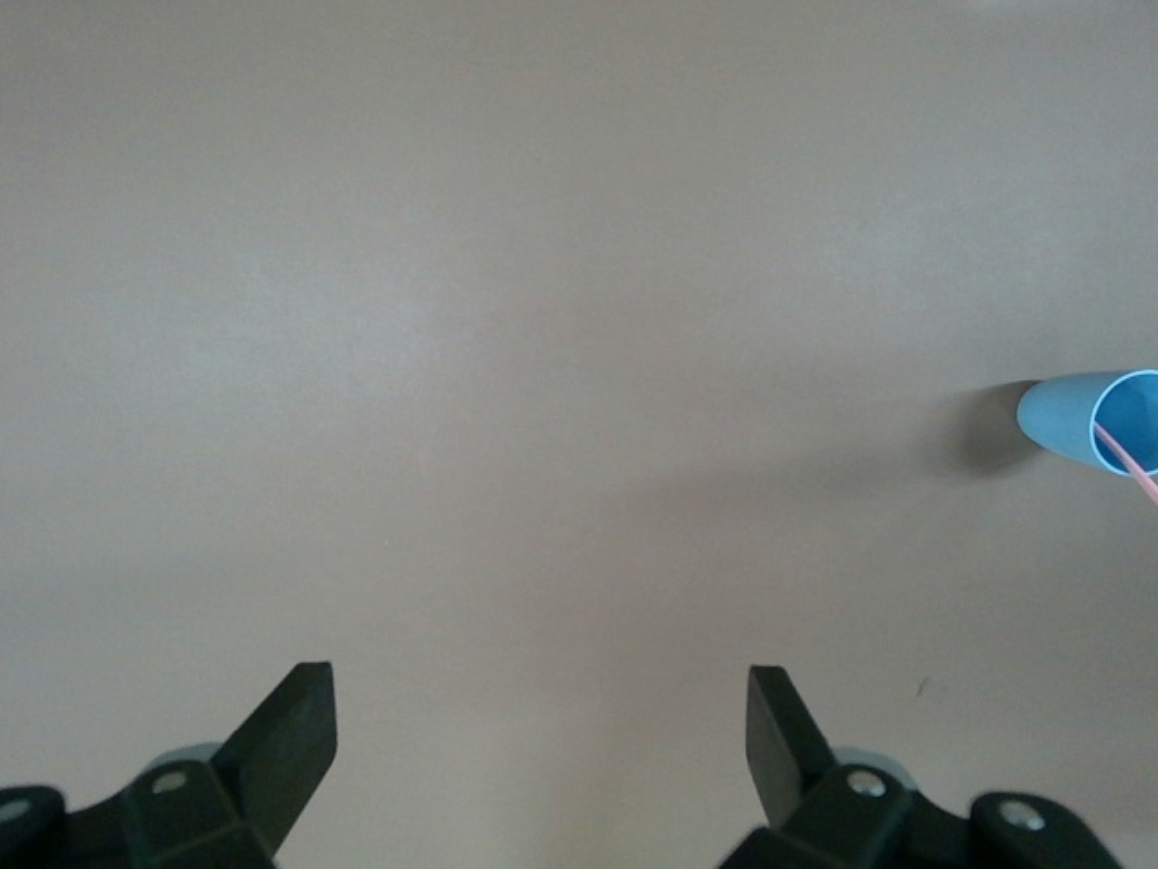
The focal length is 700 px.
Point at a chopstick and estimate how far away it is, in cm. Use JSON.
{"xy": [1129, 462], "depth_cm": 50.0}
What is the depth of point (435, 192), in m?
0.566
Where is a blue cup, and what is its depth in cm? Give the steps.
Position in the image: (1081, 417)
Opposite edges: (1087, 373), (1087, 464)
Size in pixels = 464 - 373 = 91 px
Physical size ≈ 7.1 cm
Distance from the camera = focal length * physical size / size in pixels = 700 * 7.1 / 91 = 54.6 cm
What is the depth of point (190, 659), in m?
0.611
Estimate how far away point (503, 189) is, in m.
0.567
